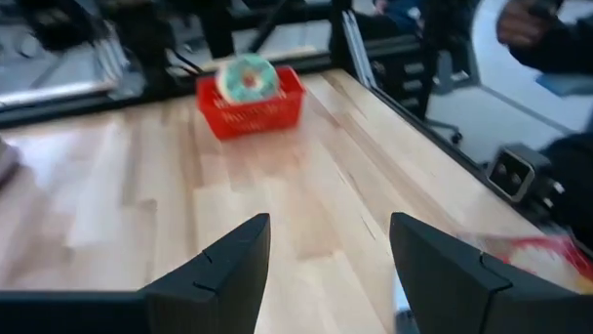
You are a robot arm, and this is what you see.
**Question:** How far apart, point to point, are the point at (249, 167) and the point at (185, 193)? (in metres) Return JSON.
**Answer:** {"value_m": 0.08}

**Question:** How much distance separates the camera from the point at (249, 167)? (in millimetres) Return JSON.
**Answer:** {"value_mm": 411}

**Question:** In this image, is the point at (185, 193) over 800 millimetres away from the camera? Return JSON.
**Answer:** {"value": false}

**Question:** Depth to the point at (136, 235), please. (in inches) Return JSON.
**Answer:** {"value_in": 13}

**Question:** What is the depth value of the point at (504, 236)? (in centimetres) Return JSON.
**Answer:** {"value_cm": 30}

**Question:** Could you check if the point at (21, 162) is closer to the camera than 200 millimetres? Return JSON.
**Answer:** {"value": false}

